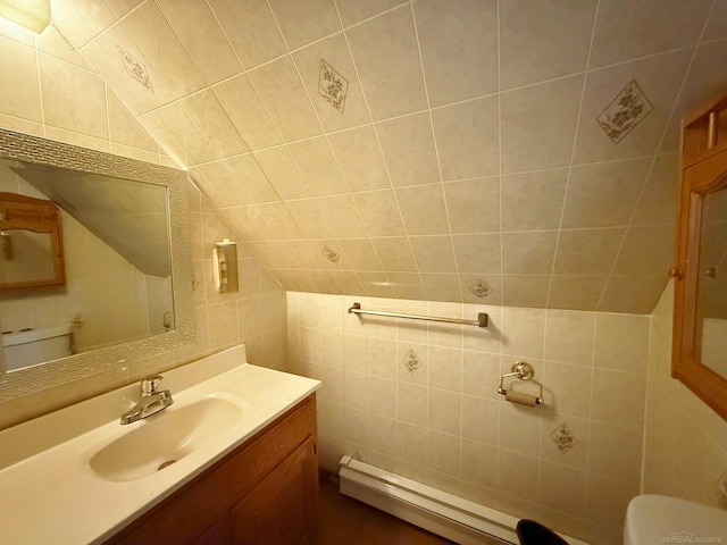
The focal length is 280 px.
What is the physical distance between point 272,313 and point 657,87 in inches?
66.6

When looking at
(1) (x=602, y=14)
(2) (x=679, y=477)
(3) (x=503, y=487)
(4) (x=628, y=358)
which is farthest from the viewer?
(3) (x=503, y=487)

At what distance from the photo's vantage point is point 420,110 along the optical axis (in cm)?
74

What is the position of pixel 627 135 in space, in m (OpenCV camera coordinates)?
(0.63, -0.33, 0.66)

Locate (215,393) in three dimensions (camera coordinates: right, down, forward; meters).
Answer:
(-0.60, 0.49, 1.13)

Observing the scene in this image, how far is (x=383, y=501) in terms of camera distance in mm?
1470

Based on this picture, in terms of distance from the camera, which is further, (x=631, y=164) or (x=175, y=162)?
(x=175, y=162)

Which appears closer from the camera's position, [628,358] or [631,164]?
[631,164]

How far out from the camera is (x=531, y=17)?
55 centimetres

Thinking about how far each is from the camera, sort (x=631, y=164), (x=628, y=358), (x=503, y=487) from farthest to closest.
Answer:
1. (x=503, y=487)
2. (x=628, y=358)
3. (x=631, y=164)

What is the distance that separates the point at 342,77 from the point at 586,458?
5.44 feet

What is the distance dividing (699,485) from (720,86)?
999mm

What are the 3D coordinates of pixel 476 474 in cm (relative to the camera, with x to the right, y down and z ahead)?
(55, 98, 135)

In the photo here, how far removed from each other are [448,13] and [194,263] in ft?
3.96

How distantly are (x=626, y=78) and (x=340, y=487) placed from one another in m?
2.06

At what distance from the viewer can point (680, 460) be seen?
84cm

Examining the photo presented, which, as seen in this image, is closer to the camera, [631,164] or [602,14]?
[602,14]

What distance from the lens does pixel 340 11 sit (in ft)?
2.01

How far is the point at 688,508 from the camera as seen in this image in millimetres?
539

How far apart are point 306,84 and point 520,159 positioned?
623 mm

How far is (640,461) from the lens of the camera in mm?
1064

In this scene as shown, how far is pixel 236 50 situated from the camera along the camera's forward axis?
731 mm

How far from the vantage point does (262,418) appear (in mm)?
928
